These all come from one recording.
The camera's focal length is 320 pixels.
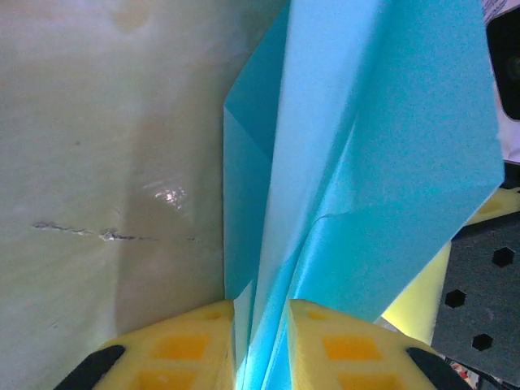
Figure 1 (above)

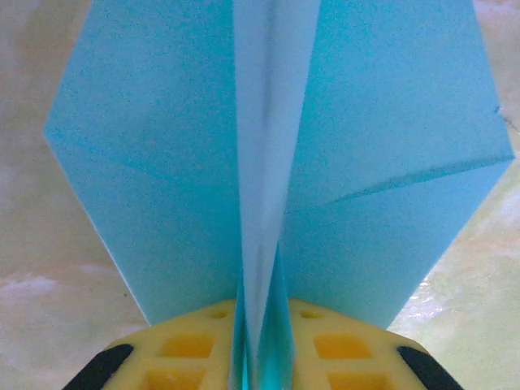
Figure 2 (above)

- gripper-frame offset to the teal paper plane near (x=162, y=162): left 28 mm / up 38 mm / forward 10 mm
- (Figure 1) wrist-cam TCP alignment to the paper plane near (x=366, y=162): right 25 mm / up 41 mm
